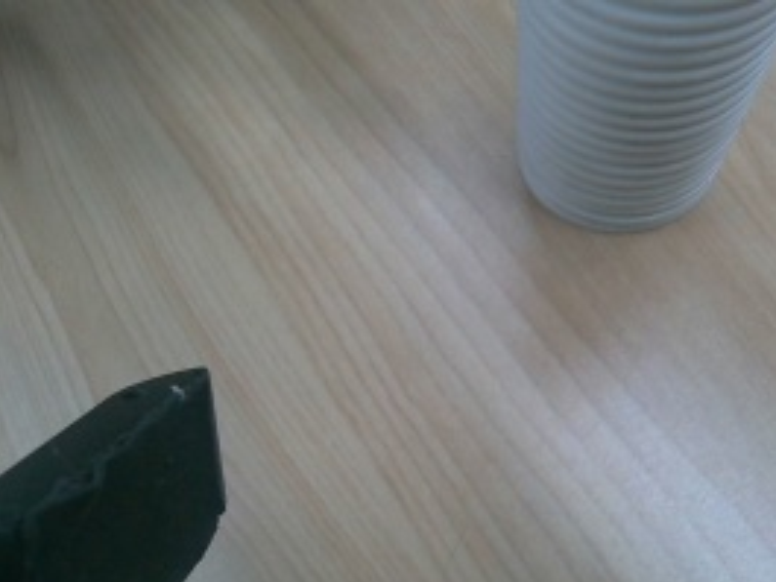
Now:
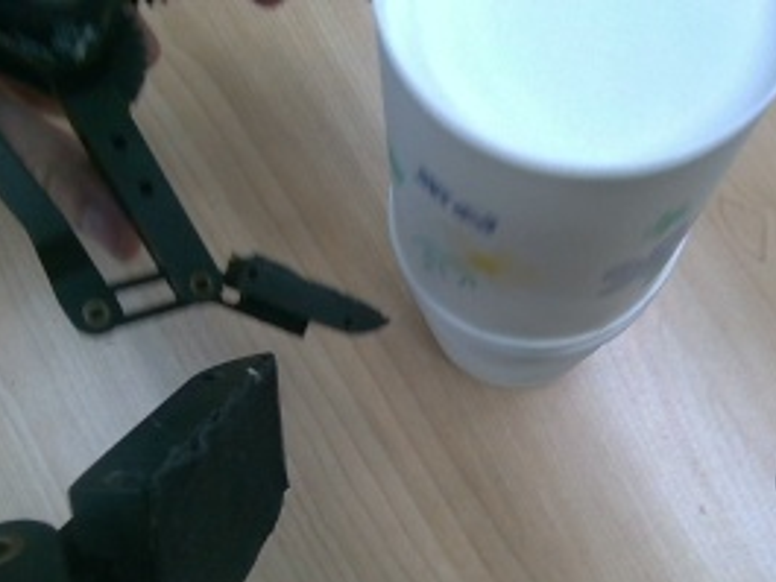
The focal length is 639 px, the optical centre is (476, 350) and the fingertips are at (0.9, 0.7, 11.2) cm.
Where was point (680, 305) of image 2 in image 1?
out of view
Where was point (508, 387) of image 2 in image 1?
[618, 232]
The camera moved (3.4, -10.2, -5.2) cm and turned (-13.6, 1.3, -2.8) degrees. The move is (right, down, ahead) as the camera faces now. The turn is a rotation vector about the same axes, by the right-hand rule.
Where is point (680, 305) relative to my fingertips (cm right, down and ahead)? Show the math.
Same point in image 1: out of view, so can't triangulate
Depth ≈ 25.9 cm
Right of the camera = (x − centre x) × depth / focal length = (680 − 476) × 25.9 / 639 = 8.3 cm
Down from the camera = (y − centre y) × depth / focal length = (305 − 350) × 25.9 / 639 = -1.8 cm
Offset = (right, down, depth) − fingertips = (8.3, -1.8, 25.9) − (0.9, 0.7, 11.2) = (7.4, -2.5, 14.7) cm
Between the fingers? no
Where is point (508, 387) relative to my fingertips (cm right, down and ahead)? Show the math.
Same point in image 1: (618, 232)
Lens distortion: small
Corrected for the turn = (618, 232) rotated by (13.6, -1.3, 2.8) degrees = (623, 73)
Parallax in y = 73 − 387 = -314 px
Pixels from centre = 73 − 350 = -277 px
Depth = (focal length × move down − pixels from centre × move ahead) / parallax = (639 × (-10.2) − (-277) × (-5.2)) / (-314) = (-6517.8 − 1440.4) / (-314) = -7958.2 / (-314) = 25.3 cm
Right of the camera = (x − centre x) × depth / focal length = (508 − 476) × 25.3 / 639 = 1.3 cm
Down from the camera = (y − centre y) × depth / focal length = (387 − 350) × 25.3 / 639 = 1.5 cm
Offset = (right, down, depth) − fingertips = (1.3, 1.5, 25.3) − (0.9, 0.7, 11.2) = (0.4, 0.8, 14.1) cm
Between the fingers? no
